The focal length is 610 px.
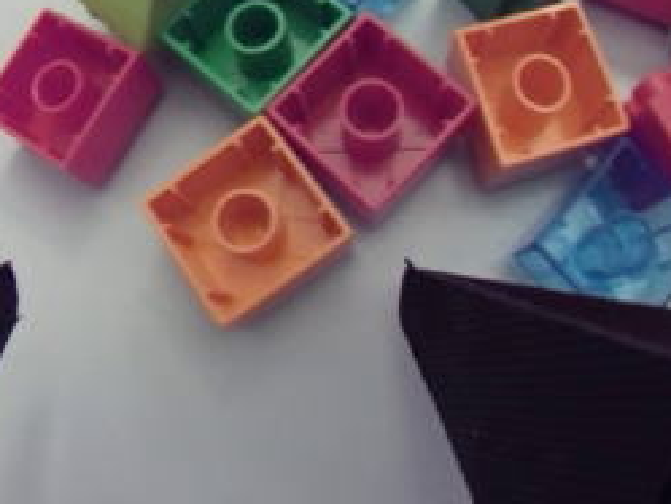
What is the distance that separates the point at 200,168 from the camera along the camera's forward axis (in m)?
0.120

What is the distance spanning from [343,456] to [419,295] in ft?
0.140

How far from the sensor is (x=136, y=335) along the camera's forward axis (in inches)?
5.49

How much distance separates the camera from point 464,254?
13.9 cm

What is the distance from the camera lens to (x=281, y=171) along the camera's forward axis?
0.417 ft

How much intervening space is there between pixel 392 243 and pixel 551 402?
0.070 meters

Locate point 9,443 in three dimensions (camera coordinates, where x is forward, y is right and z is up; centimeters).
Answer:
(13.7, -8.0, -5.3)

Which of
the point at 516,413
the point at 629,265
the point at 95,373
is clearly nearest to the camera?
the point at 516,413

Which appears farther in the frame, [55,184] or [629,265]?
[55,184]

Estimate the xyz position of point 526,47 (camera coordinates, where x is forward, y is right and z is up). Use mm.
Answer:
(128, 45, 44)

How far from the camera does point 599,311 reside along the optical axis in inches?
2.99

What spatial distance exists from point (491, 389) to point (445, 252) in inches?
2.08

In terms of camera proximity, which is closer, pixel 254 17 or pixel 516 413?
pixel 516 413

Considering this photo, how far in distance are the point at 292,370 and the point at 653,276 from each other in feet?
0.265

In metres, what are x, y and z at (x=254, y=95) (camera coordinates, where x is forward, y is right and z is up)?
(0.133, -0.018, 0.035)

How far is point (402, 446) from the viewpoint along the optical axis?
13.4 cm

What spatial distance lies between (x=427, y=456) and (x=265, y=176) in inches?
2.88

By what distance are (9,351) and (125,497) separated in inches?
1.87

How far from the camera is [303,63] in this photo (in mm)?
121

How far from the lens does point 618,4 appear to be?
0.139m

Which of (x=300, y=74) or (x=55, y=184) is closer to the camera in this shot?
(x=300, y=74)

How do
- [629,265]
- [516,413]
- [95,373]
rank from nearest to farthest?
[516,413], [629,265], [95,373]

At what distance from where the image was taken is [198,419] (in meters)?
0.136
